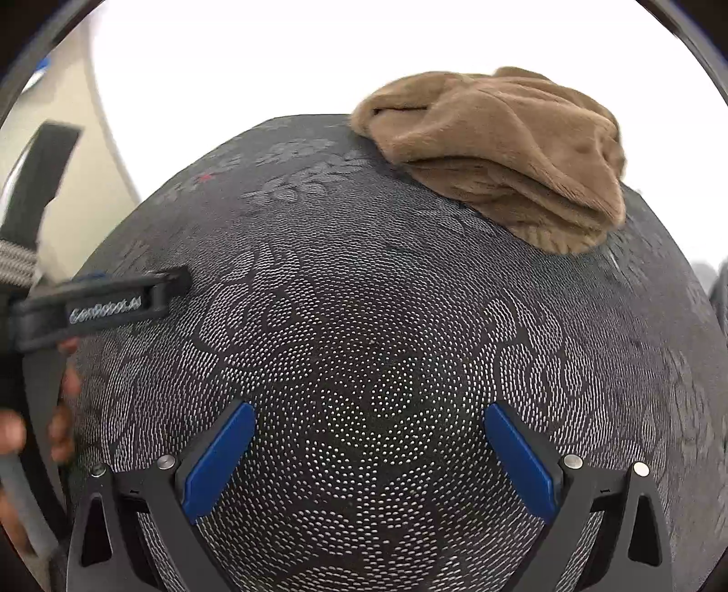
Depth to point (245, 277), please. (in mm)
Looks like 157 millimeters.
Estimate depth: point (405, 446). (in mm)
Point (405, 446) sits about 102 millimeters away.
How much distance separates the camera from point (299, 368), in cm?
That's 12.2 centimeters.
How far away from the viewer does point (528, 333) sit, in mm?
It's roughly 129 millimeters from the lens.
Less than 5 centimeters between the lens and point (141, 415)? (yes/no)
no
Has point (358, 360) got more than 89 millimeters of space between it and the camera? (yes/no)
yes
